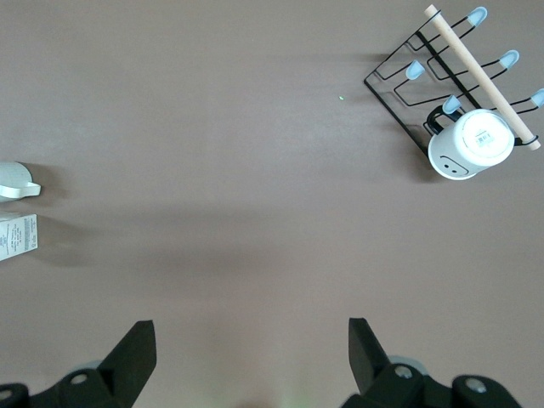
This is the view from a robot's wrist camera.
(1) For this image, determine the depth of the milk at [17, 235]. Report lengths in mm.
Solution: 609
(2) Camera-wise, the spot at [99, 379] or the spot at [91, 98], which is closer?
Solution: spot at [99, 379]
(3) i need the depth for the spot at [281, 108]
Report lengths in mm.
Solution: 621
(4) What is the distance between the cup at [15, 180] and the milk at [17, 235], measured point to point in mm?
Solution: 103
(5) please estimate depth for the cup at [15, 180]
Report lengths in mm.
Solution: 595
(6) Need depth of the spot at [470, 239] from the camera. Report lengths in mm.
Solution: 649
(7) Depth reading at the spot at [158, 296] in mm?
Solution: 671
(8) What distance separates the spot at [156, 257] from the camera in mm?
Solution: 661
